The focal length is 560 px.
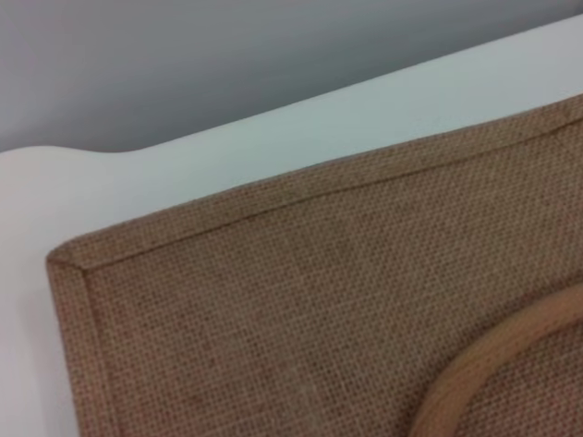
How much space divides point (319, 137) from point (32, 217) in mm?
133

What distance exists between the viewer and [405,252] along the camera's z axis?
22.6cm

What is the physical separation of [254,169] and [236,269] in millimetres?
56

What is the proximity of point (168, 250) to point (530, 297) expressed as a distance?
14.2 cm

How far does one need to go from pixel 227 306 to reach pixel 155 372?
0.035 metres

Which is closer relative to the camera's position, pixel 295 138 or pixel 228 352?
pixel 228 352

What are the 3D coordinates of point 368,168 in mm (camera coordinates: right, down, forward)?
(33, -21, 241)

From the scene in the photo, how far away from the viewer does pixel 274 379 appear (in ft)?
0.670

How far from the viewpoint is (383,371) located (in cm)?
20.6

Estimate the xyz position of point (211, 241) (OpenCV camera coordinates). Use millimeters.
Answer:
(-32, 9, 226)

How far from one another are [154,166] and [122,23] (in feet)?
0.219

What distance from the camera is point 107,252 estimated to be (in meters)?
0.222

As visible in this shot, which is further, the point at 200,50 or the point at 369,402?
the point at 200,50

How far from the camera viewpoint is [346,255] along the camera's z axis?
0.225 meters

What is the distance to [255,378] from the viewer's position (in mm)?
204

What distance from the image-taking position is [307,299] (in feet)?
0.712

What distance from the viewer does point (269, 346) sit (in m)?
0.209

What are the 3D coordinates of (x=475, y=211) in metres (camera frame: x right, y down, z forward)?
(0.076, -0.003, 0.235)

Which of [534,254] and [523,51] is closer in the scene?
[534,254]

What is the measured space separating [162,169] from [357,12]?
0.438 ft

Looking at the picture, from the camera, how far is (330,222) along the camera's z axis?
231mm
